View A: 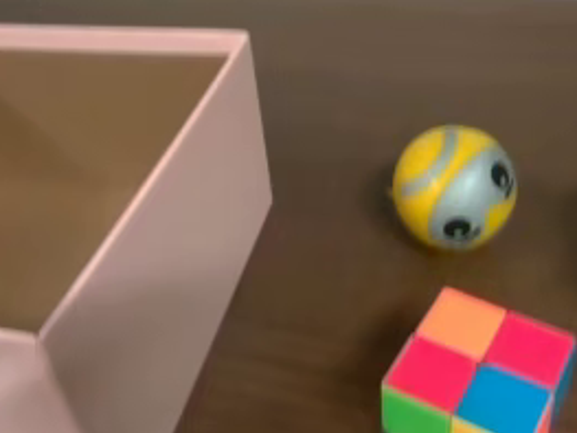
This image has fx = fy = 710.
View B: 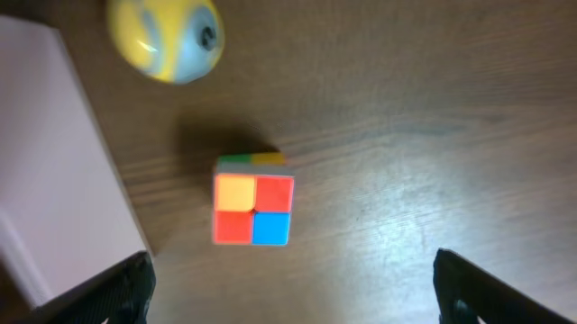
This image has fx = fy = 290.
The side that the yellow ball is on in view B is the left.
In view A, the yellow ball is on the right.
